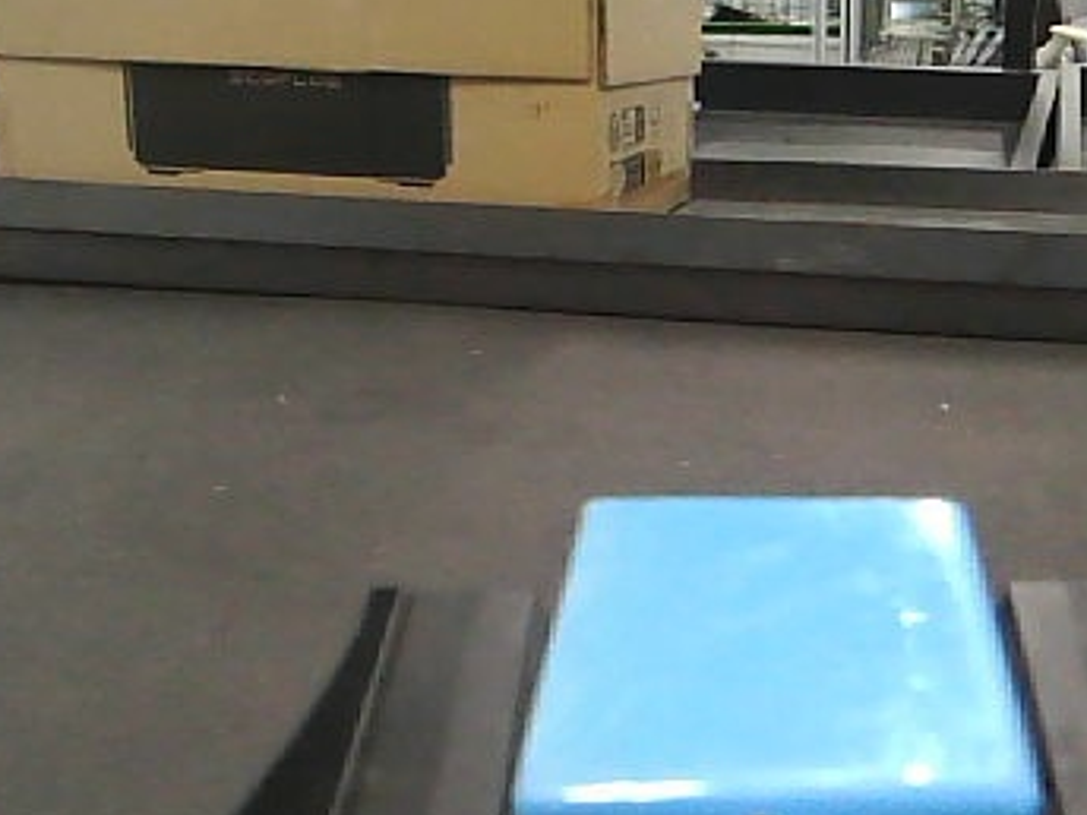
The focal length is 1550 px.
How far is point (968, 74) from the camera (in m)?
1.747
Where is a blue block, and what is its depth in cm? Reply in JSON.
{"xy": [775, 800], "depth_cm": 8.6}
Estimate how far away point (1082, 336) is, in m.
1.009
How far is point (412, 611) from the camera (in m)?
0.111
